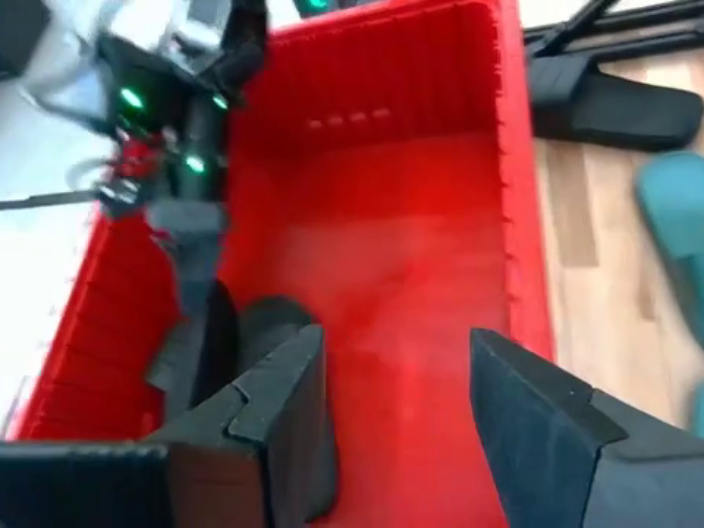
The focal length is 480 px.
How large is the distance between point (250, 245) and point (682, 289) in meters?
0.52

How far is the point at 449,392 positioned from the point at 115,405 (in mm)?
337

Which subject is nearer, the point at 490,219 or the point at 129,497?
the point at 129,497

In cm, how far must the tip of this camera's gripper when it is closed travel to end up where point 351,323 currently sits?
46.6

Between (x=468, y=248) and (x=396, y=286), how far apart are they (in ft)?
0.32

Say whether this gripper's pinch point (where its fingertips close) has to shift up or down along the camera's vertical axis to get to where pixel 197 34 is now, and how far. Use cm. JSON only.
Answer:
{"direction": "up", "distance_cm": 19.0}

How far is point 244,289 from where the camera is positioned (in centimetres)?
64.3

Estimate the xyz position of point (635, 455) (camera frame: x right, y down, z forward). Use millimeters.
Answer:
(34, 23, 55)

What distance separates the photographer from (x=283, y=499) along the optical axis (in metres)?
0.07

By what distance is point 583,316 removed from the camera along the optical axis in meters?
0.50

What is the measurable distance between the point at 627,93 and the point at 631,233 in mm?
187

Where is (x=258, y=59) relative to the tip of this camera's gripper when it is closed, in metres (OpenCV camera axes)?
(-0.088, -0.187, 0.280)

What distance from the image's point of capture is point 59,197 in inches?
89.56

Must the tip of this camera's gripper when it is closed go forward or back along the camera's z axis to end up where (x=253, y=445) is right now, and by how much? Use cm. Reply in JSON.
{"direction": "back", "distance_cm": 5.2}

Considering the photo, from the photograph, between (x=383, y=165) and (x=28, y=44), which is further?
(x=28, y=44)

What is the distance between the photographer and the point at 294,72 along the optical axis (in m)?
0.59

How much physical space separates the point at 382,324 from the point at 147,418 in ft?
0.89

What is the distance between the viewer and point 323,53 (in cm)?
56.1

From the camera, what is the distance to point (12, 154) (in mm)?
2566

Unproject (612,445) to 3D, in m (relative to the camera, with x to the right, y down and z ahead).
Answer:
(0.032, 0.023, 0.058)

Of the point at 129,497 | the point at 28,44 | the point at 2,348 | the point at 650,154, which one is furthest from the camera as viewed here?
the point at 28,44

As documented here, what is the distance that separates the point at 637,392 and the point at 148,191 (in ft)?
1.60

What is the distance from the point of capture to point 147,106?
0.38m

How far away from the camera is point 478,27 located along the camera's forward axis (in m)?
0.51

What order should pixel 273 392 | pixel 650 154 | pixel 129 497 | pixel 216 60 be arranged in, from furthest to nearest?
pixel 650 154, pixel 216 60, pixel 273 392, pixel 129 497

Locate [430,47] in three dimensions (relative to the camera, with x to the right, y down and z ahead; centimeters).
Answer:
(9.0, -24.7, 54.2)

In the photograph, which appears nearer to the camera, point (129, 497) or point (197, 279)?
point (129, 497)
